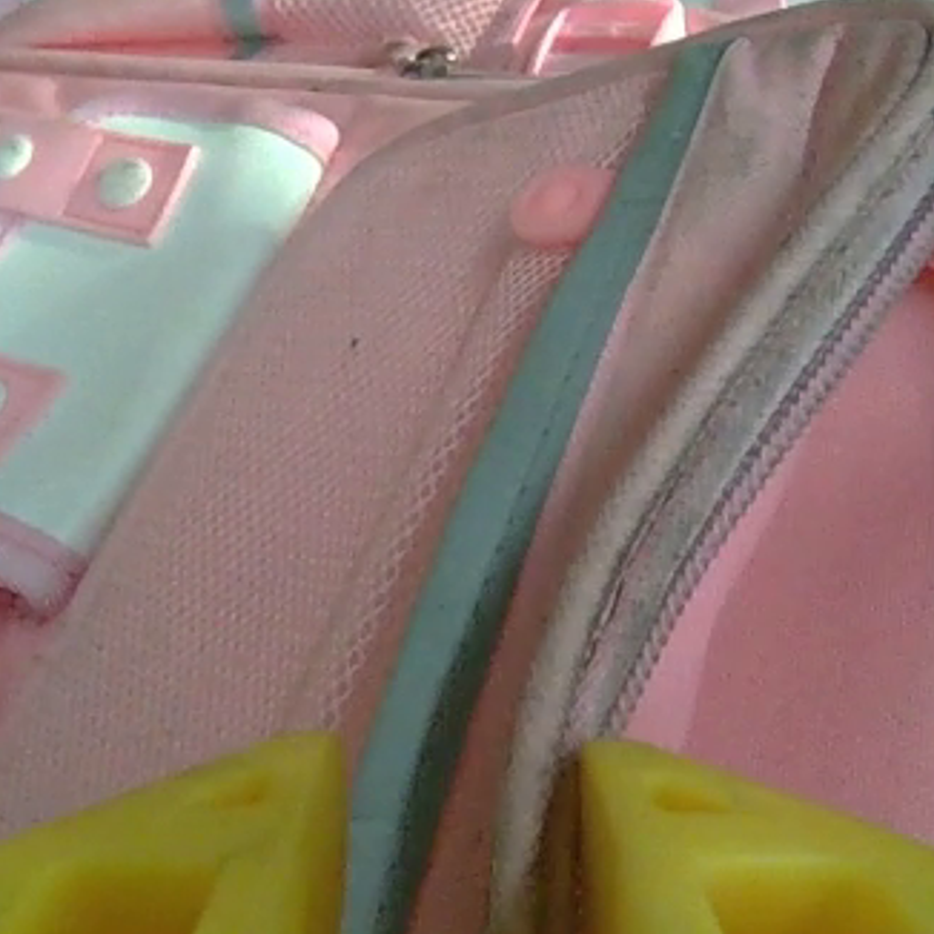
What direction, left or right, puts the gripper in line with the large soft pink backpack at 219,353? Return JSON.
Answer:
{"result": "left"}
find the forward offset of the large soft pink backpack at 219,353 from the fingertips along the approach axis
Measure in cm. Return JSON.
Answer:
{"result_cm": 11}
